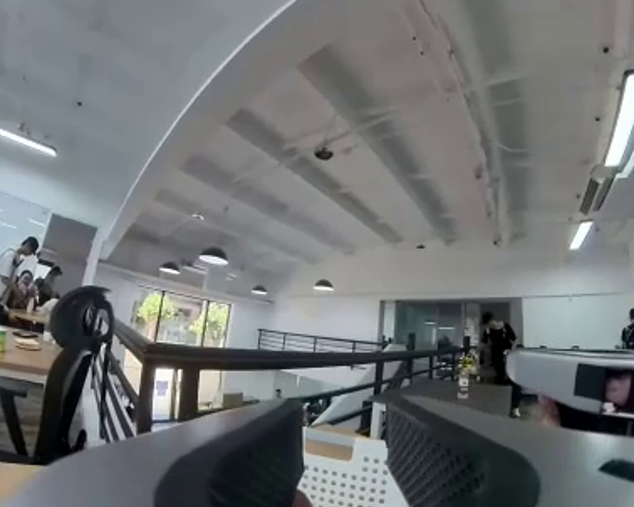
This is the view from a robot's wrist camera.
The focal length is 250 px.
Comparing the spot at pixel (239, 86) with the spot at pixel (114, 203), the object at greater depth is the spot at pixel (114, 203).
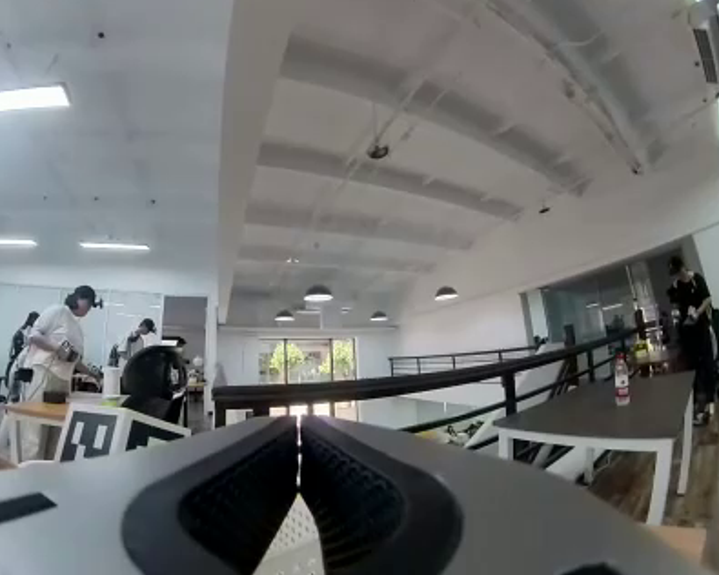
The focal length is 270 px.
Comparing the spot at pixel (86, 177) with the spot at pixel (423, 341), the object at greater depth is the spot at pixel (423, 341).
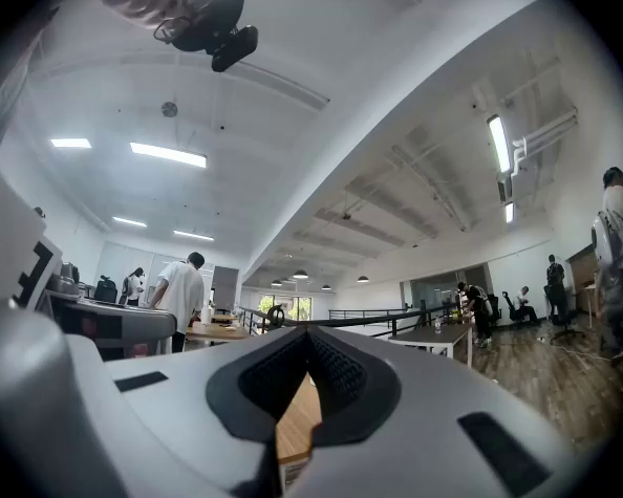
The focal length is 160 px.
Comparing the spot at pixel (294, 181) with the spot at pixel (449, 254), the object at greater depth is the spot at pixel (449, 254).
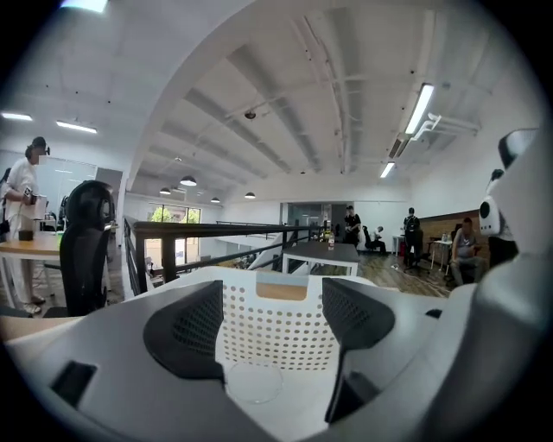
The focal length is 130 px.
Comparing the spot at pixel (342, 106) with the spot at pixel (320, 106), the object at greater depth is the spot at pixel (320, 106).
